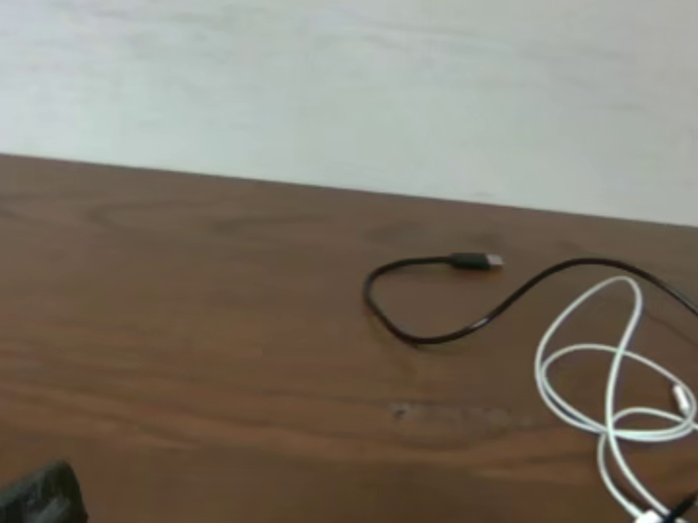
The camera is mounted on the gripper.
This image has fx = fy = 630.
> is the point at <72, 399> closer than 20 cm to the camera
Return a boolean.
false
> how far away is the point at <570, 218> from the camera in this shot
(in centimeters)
approximately 58.9 cm
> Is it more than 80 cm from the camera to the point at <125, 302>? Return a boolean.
false
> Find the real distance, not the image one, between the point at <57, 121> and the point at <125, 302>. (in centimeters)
approximately 26.2 cm
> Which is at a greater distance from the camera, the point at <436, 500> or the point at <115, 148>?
the point at <115, 148>
